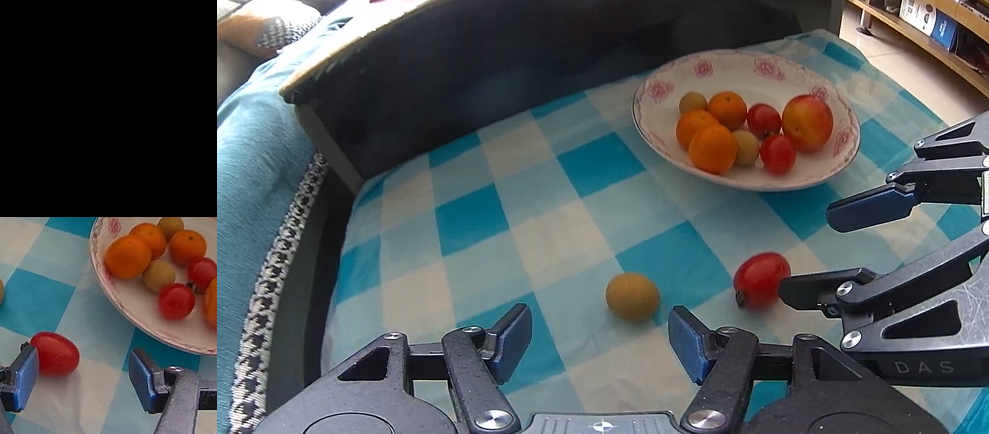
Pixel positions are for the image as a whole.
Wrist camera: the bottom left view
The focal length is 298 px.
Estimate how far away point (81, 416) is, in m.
0.180
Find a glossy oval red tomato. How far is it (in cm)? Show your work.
Location: (55, 353)
Opposite edges: (48, 331), (63, 376)
Span in pixels = √((63 - 48)² + (376 - 331)²) = 47 px
True span ≈ 3.1 cm
Distance = focal length × true span / span in pixels = 298 × 3.1 / 47 = 19.7 cm
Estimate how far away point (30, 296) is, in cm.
23.3
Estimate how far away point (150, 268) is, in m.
0.219
